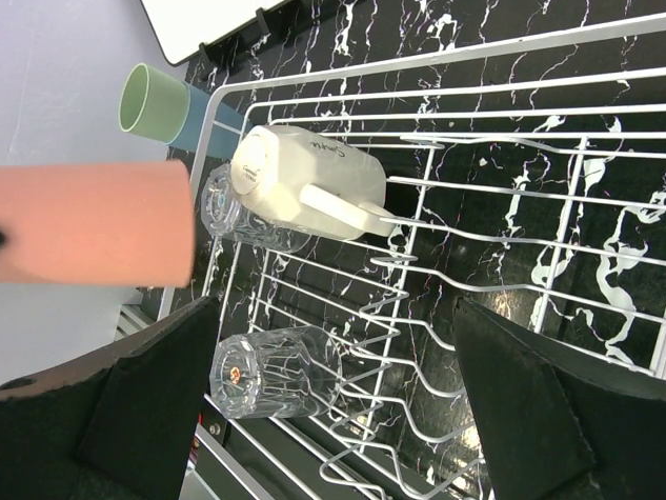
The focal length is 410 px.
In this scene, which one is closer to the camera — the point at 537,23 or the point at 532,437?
the point at 532,437

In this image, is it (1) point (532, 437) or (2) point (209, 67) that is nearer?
(1) point (532, 437)

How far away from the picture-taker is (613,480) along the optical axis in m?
0.063

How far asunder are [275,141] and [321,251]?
16.8 cm

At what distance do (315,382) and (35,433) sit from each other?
30.7 cm

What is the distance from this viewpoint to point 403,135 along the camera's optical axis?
1.251 feet

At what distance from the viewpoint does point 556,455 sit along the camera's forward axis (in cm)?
7.7

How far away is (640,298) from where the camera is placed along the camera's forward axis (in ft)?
0.801

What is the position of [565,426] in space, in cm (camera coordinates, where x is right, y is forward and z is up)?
(4.2, 7.3, -3.2)

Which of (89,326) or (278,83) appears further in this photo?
(89,326)

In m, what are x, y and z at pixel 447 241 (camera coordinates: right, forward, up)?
(0.094, 0.338, 0.007)

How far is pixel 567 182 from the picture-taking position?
0.925ft

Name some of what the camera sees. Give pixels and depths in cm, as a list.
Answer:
- cream handled mug (301, 176): 29.4 cm

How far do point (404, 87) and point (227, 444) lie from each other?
445mm

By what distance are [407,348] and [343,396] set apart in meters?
0.084

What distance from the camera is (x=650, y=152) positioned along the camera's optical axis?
25.2cm

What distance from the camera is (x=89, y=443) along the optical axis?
0.074m

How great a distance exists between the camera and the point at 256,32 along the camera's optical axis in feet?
1.949
